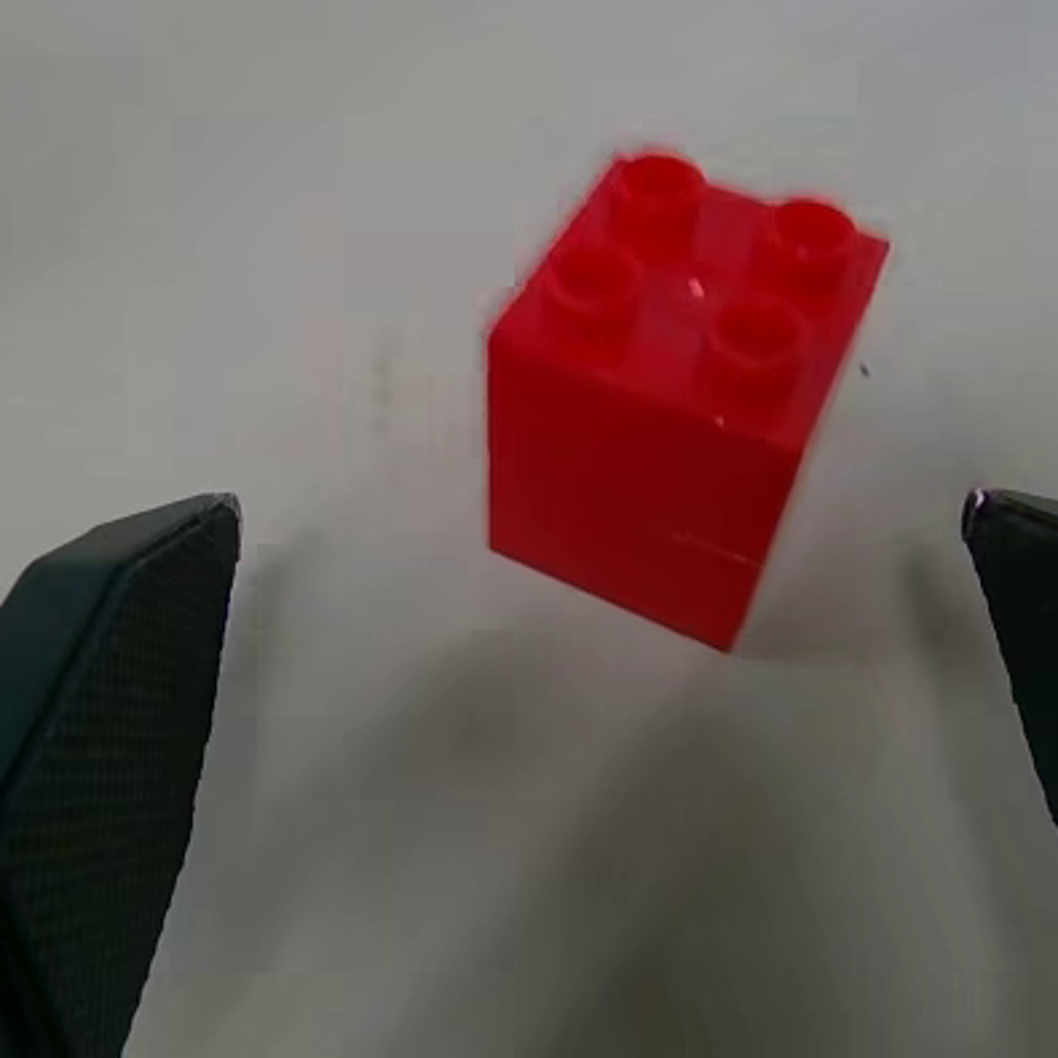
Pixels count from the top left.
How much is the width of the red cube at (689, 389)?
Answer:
3.0 cm
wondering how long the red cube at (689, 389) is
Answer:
4.5 cm
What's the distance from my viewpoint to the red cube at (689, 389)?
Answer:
9.1 cm
